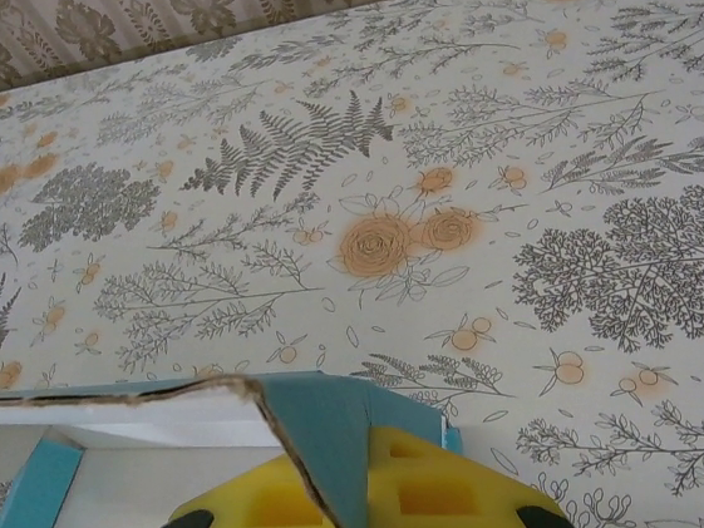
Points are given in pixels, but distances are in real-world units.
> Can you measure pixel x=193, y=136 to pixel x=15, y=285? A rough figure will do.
Around 0.17 m.
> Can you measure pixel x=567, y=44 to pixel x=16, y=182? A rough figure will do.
Around 0.46 m.
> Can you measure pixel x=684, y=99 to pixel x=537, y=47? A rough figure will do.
Around 0.10 m.
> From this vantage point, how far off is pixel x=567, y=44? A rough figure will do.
About 0.33 m from the camera.
